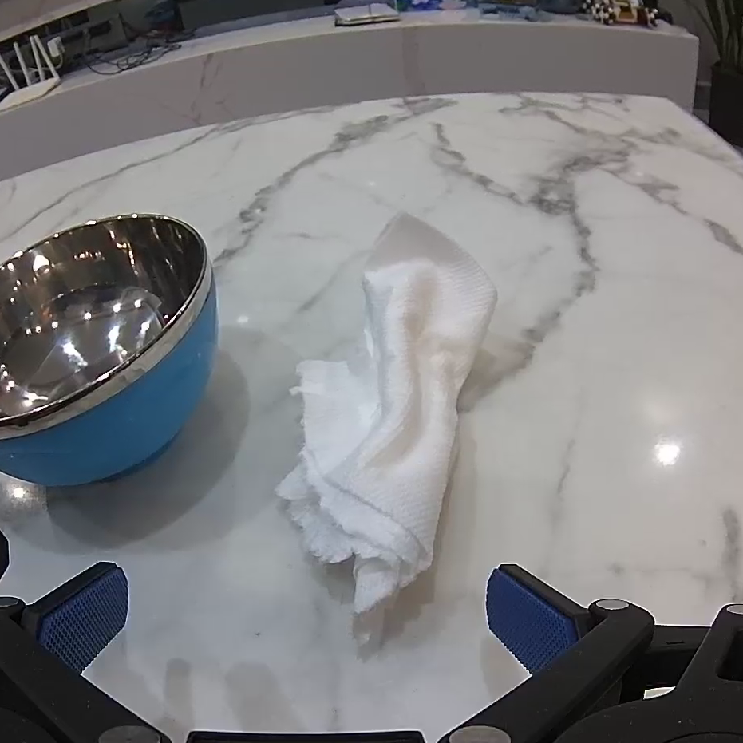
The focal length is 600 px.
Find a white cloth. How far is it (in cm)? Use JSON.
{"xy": [365, 486], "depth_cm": 18.0}
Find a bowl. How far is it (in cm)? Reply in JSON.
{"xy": [72, 363], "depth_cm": 24.1}
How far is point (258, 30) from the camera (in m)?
1.297
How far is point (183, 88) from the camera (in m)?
1.267
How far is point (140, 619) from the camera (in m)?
0.197
